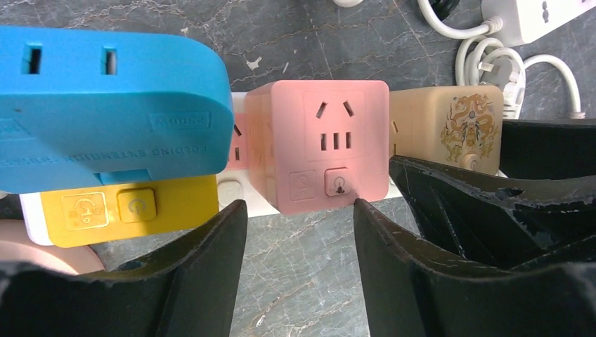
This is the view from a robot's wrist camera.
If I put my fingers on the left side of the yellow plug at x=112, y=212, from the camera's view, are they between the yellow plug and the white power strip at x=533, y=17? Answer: no
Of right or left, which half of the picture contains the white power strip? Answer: right
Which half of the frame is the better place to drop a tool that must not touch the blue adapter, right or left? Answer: right
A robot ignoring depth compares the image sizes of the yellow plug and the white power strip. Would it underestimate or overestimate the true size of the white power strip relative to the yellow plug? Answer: underestimate
